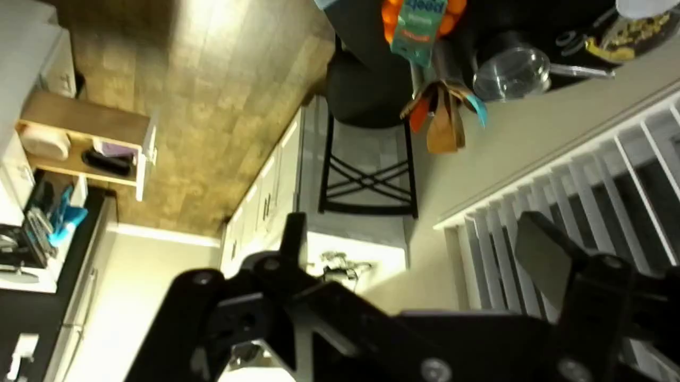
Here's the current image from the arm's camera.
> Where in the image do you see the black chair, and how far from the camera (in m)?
[366, 90], 1.57 m
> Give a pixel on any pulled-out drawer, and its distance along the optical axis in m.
[87, 117], 1.69 m
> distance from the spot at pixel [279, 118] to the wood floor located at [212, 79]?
0.43 m.
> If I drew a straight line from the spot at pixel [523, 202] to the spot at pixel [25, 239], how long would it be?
2.09 m.
